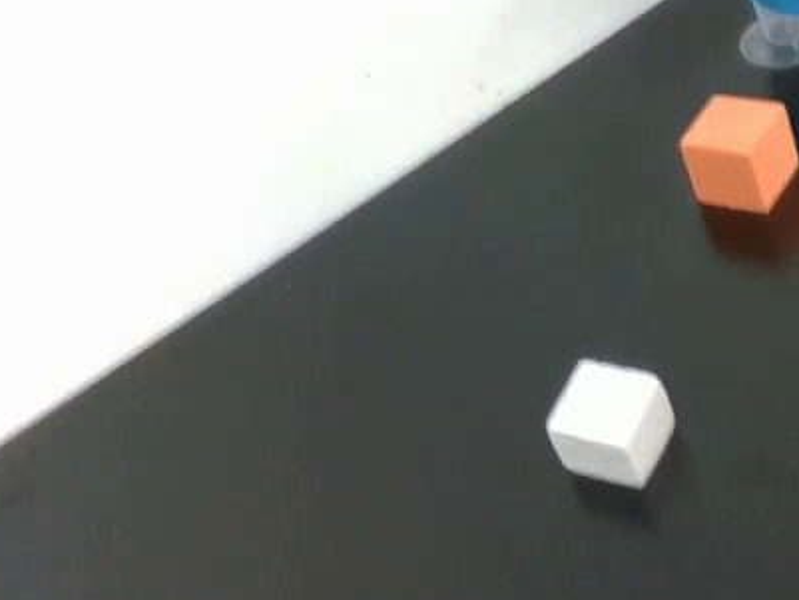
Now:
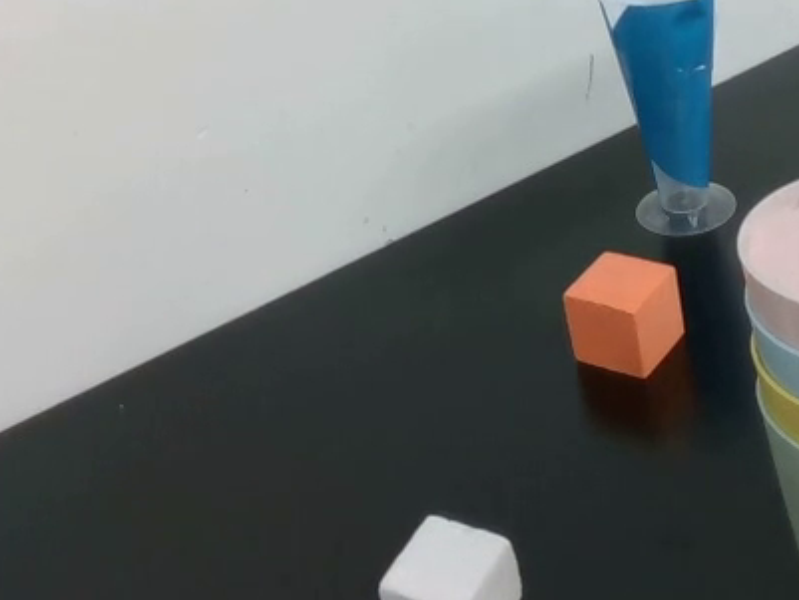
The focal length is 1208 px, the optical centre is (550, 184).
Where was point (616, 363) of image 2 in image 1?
[737, 202]
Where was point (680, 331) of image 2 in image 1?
[795, 164]
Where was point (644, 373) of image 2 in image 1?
[765, 209]
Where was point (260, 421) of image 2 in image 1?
[415, 287]
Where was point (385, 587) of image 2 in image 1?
[552, 428]
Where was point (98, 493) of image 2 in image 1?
[285, 365]
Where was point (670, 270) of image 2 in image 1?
[780, 107]
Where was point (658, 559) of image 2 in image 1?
[795, 380]
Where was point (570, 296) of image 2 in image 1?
[687, 144]
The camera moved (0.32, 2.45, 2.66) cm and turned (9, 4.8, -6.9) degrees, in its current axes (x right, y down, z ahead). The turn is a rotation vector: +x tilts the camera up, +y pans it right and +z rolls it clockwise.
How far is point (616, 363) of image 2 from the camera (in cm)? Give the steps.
Same point in image 1: (737, 202)
Lens distortion: small
Without the rotation = (737, 202) rotated by (-9, -4.8, 6.9) degrees = (622, 409)
Parallax in y = 409 - 363 = 46 px
Pixels from centre = 409 - 184 = 225 px
Depth = (focal length * move down - pixels from centre * move ahead) / parallax = (1208 * 2.45 - 225 * 2.66) / 46 = (2959.6 - 598.5) / 46 = 2361.1 / 46 = 51.3 cm
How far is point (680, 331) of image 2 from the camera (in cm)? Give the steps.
Same point in image 1: (795, 164)
Lens distortion: small
Without the rotation = (795, 164) rotated by (-9, -4.8, 6.9) degrees = (683, 377)
Parallax in y = 377 - 331 = 46 px
Pixels from centre = 377 - 184 = 193 px
Depth = (focal length * move down - pixels from centre * move ahead) / parallax = (1208 * 2.45 - 193 * 2.66) / 46 = (2959.6 - 513.38) / 46 = 2446.22 / 46 = 53.2 cm
